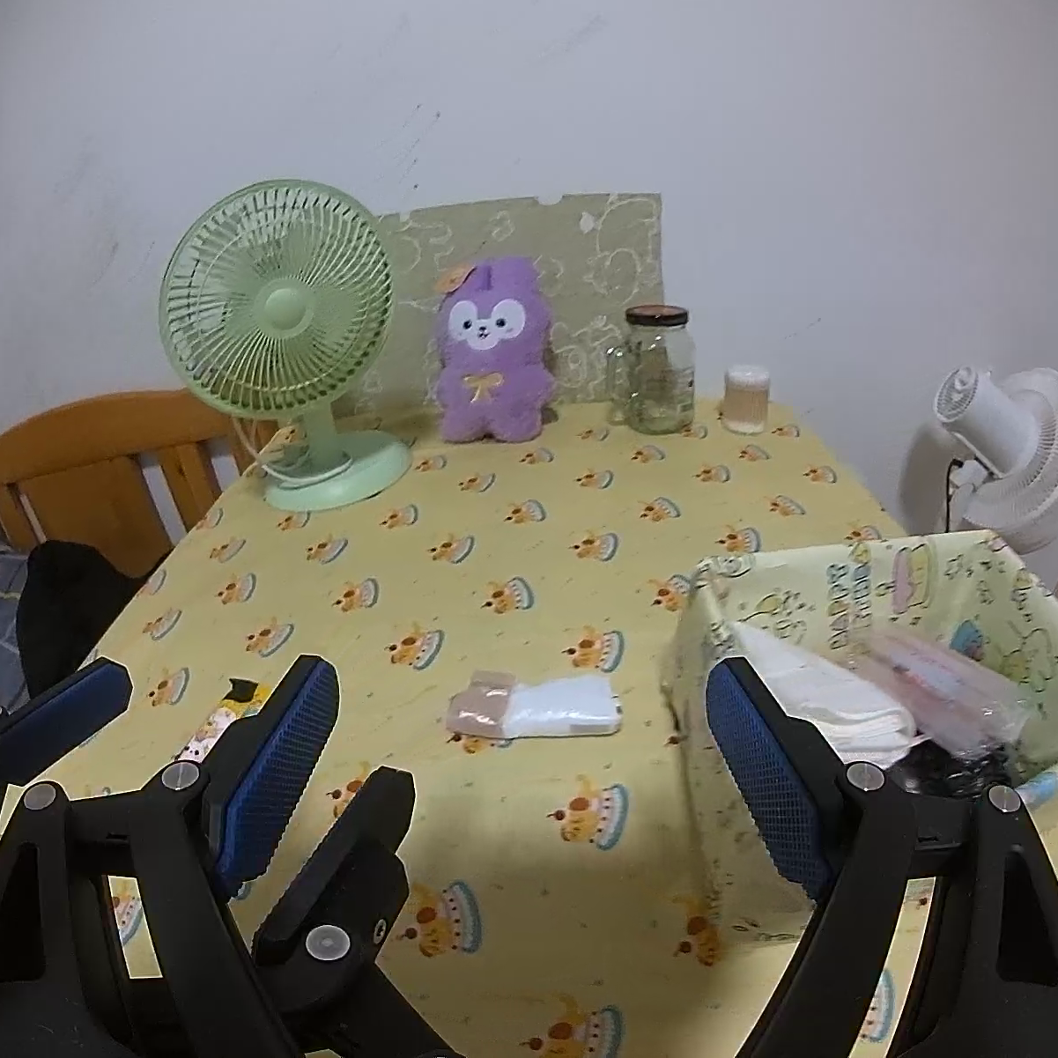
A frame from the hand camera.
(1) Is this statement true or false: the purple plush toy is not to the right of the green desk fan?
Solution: false
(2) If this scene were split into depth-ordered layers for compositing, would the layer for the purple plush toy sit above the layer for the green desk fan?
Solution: no
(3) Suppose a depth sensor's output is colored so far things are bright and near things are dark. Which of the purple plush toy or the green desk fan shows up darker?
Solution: the green desk fan
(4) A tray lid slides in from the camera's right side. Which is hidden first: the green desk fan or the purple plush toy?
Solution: the purple plush toy
